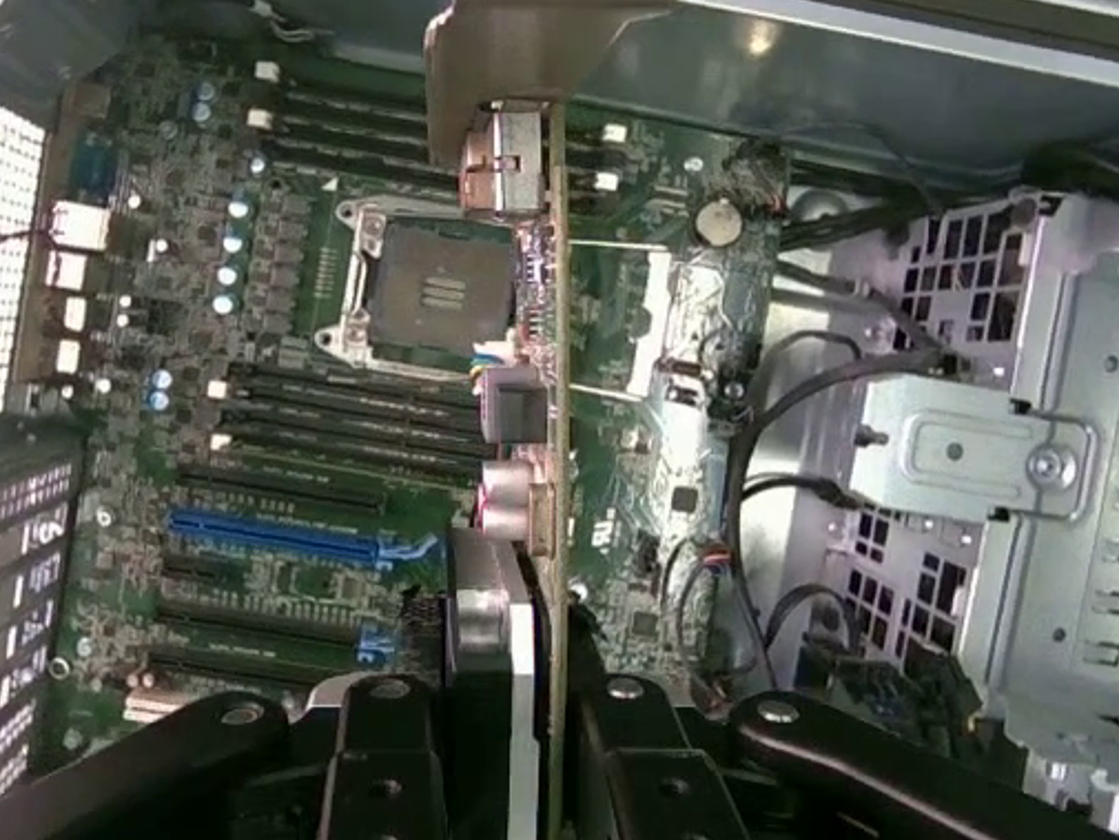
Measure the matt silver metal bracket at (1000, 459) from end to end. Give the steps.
Physical size ≈ 8.4 cm
Edges: (863, 434), (1089, 476)
Size in pixels = √((1089 - 863)² + (476 - 434)²) = 230 px
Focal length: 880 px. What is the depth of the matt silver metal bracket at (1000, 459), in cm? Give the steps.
Distance from the camera = focal length × physical size / size in pixels = 880 × 8.4 / 230 = 32.1 cm
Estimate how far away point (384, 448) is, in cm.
37.9
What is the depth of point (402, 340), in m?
0.378
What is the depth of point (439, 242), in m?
0.377
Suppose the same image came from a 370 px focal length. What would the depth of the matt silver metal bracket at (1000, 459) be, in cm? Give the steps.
Distance from the camera = focal length × physical size / size in pixels = 370 × 8.4 / 230 = 13.5 cm
